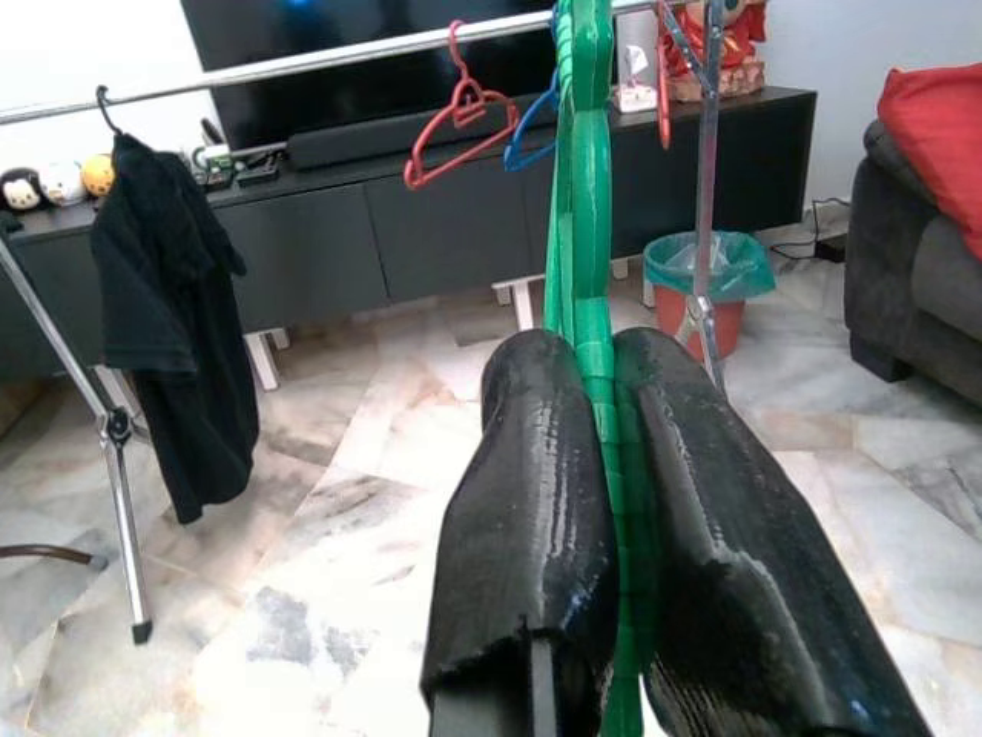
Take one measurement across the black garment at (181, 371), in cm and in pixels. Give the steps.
True size ≈ 56.9 cm
Edge pixels: (155, 152), (199, 515)
Apparent size = √((199 - 155)² + (515 - 152)²) = 366 px
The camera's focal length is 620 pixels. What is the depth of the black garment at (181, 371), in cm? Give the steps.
Depth = focal length · true size / apparent size = 620 · 56.9 / 366 = 96.4 cm
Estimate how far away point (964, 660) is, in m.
0.821
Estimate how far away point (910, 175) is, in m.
1.097
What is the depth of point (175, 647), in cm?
101.1
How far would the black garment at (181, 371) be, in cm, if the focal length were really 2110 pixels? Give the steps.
Depth = focal length · true size / apparent size = 2110 · 56.9 / 366 = 328.0 cm
